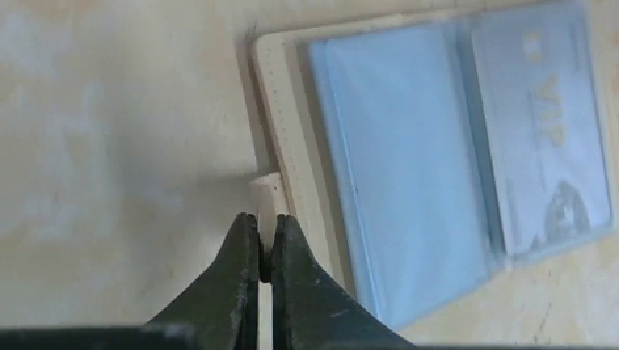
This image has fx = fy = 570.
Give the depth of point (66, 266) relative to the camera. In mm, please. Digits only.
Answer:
151
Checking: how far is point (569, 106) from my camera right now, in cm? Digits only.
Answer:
23.4
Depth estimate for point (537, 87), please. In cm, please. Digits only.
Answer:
22.4
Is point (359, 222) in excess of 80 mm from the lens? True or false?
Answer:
true
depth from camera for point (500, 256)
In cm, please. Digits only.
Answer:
22.2
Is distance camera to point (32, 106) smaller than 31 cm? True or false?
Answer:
true
